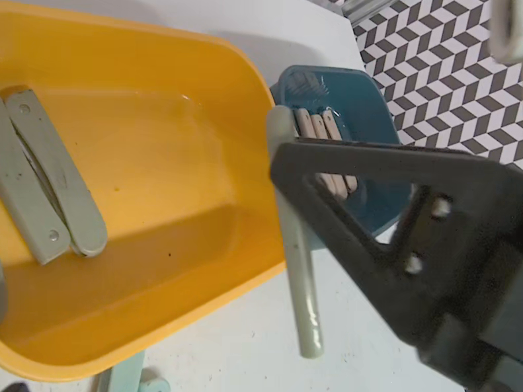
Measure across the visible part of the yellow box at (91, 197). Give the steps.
Actual span: about 17.2 cm
Opposite edges: (78, 13), (105, 369)
Span in the image = sqrt((105 - 78)^2 + (369 - 13)^2) = 357 px
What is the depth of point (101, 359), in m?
0.199
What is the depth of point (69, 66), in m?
0.287
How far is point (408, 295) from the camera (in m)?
0.155
